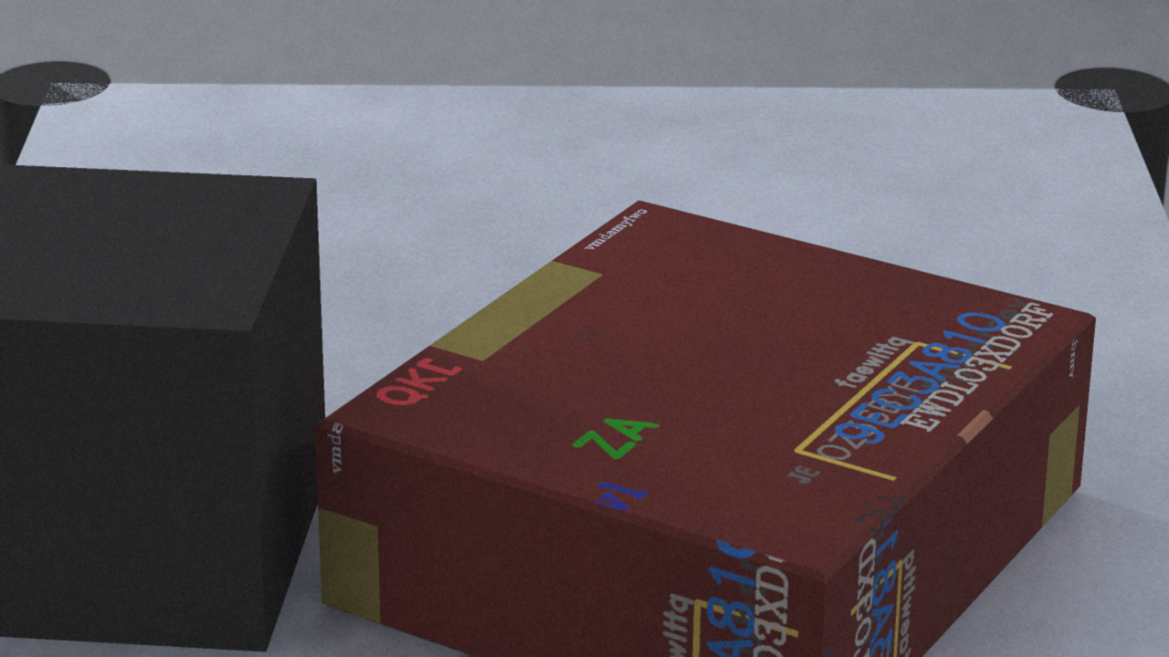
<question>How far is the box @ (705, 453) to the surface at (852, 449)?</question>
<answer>1.8 centimeters.</answer>
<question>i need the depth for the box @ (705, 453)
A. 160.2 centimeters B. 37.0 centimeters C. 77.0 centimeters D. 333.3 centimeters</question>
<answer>B</answer>
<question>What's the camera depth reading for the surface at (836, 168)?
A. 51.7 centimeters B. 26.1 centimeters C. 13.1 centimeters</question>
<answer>A</answer>
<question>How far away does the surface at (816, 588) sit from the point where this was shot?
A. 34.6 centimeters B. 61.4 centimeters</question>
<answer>A</answer>
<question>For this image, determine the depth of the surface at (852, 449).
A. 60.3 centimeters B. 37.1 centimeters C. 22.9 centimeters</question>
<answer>B</answer>
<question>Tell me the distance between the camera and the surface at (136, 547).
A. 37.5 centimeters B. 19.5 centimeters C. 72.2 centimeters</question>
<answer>A</answer>
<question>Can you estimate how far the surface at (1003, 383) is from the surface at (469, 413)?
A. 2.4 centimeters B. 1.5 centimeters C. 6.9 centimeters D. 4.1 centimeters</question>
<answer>C</answer>
